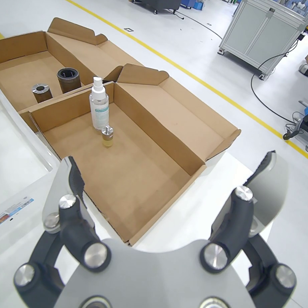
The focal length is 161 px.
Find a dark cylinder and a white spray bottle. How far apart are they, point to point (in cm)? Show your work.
Dark cylinder: pixel (68, 79), depth ≈ 39.0 cm
White spray bottle: pixel (99, 103), depth ≈ 34.2 cm
Gap across the image ≈ 12.2 cm
Depth gap = 39.0 - 34.2 = 4.8 cm
Straight-line distance = √(gap across the image² + depth gap²) = √(12.2² + 4.8²) = 13.1 cm
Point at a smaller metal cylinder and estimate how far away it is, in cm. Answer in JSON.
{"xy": [41, 92], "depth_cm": 37.1}
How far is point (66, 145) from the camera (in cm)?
36.6
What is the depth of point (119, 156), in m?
0.385
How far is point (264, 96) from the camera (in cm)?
224.2
